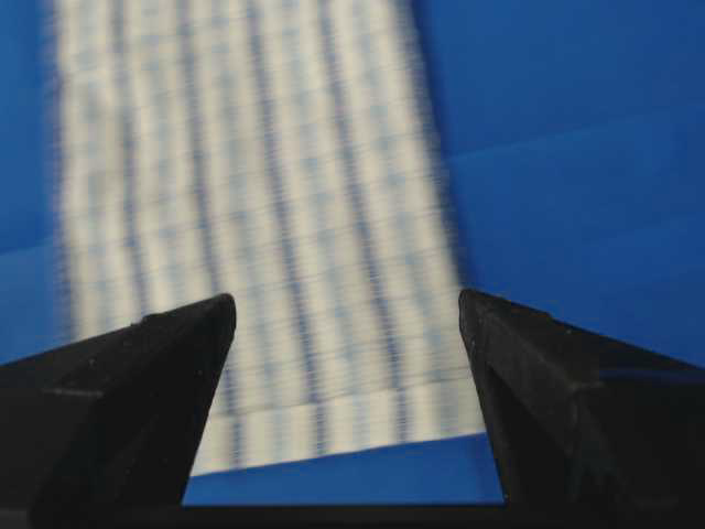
Between the point at (606, 173) and the point at (165, 53), what's the distance? Answer in cm. Round it. Spell it out.
Answer:
seventeen centimetres
What's the camera depth reading for the point at (616, 418)? Answer in cm. Round it. Spell it out.
Answer:
eight centimetres
Estimate depth: the point at (430, 96). Answer in cm. Round it. Spell it out.
Answer:
twenty-five centimetres
In three-dimensional space, how far apart are the point at (295, 87) and the point at (62, 320)? Answer in cm. Round it. Spell it out.
Answer:
twelve centimetres
How far does the point at (430, 96) sit from the point at (116, 24)? Answer in cm. Round it. Spell it out.
Answer:
thirteen centimetres
Give me the range from the camera to the point at (165, 53). Answer in cm. Round it. Spell it out.
Answer:
twenty-seven centimetres
the depth at the point at (295, 87)? Answer in cm. Round it. Spell it out.
Answer:
twenty-six centimetres
